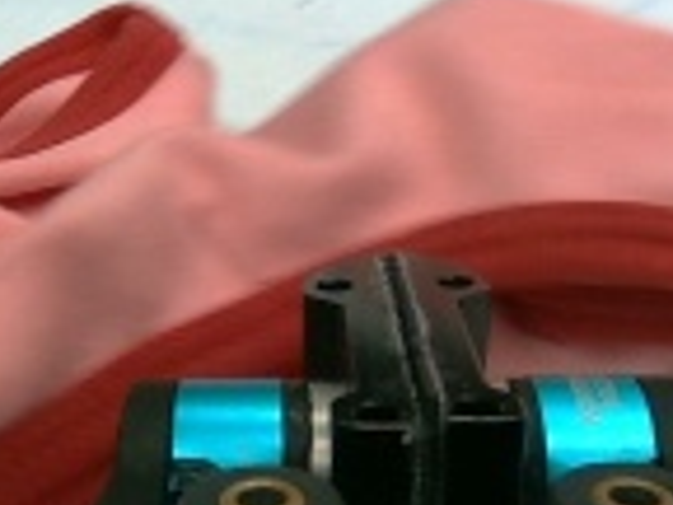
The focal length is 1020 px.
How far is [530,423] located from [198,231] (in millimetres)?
75

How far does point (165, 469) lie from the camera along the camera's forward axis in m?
0.085

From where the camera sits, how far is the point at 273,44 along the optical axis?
8.74 inches

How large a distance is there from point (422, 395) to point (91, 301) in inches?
2.70

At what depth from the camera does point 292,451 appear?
0.088 metres

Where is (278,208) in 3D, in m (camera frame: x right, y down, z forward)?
(-0.009, -0.007, 0.158)

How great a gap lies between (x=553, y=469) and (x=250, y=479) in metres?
0.027

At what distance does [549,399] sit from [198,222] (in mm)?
76

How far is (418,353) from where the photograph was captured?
95mm

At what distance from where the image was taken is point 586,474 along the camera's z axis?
0.251 feet

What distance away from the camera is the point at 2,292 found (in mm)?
144

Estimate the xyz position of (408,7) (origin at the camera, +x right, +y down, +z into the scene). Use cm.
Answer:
(1.5, -5.1, 22.0)

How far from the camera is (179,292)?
14.8cm

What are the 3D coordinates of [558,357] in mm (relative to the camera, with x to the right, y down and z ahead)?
(34, 17, 160)

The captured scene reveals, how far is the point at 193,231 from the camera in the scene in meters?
0.151

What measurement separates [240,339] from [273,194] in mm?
27

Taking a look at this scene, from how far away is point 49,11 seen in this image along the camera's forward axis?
0.249m
